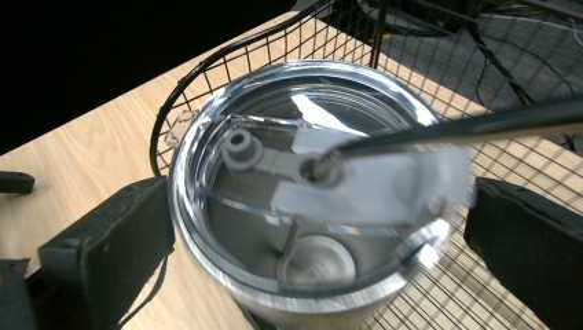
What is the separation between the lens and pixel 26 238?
0.915ft

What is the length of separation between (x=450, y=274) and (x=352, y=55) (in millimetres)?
293

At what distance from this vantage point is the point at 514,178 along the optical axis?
0.277m

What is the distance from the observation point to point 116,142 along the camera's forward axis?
0.341 m

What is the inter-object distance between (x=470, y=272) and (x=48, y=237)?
0.370 meters

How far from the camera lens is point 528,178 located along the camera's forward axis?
0.905 ft

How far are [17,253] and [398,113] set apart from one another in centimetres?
34.9

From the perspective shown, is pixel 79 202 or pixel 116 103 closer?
pixel 79 202

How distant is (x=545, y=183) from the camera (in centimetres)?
27.0

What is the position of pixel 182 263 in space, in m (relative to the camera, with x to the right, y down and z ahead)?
(-0.092, 0.083, 0.252)

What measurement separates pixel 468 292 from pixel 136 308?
0.254 meters

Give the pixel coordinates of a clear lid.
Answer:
(303, 171)

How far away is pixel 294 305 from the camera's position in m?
0.068

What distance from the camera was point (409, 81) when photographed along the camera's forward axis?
36.5 cm

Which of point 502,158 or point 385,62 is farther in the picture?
point 385,62

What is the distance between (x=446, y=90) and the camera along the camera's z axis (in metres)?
0.356

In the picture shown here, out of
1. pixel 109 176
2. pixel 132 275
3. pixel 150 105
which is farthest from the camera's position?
pixel 150 105

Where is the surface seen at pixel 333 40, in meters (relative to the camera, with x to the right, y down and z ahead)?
(0.061, -0.180, 0.431)

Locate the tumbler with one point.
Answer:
[227,289]
